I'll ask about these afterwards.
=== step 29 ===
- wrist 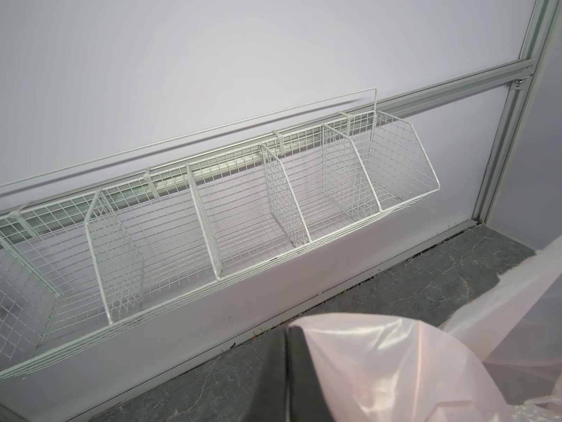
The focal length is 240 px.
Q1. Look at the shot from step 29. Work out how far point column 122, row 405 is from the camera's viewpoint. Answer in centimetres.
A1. 45.4

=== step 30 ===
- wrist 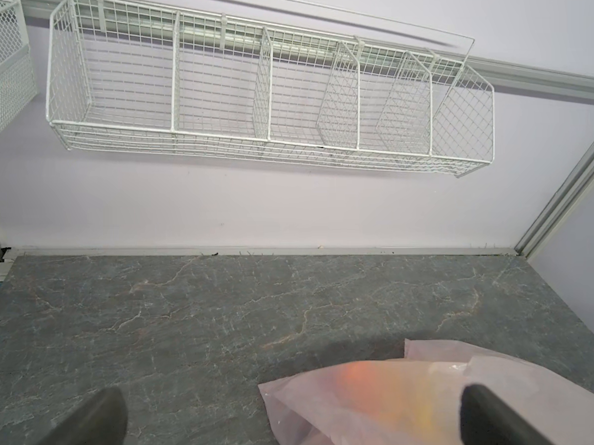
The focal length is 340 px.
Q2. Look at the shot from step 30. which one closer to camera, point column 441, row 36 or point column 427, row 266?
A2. point column 441, row 36

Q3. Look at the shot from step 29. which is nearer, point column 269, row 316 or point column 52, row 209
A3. point column 52, row 209

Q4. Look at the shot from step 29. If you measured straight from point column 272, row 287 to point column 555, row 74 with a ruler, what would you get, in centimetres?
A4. 72.4

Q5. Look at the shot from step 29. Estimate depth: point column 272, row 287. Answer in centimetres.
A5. 52.8

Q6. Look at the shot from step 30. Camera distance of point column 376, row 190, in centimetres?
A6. 68.8

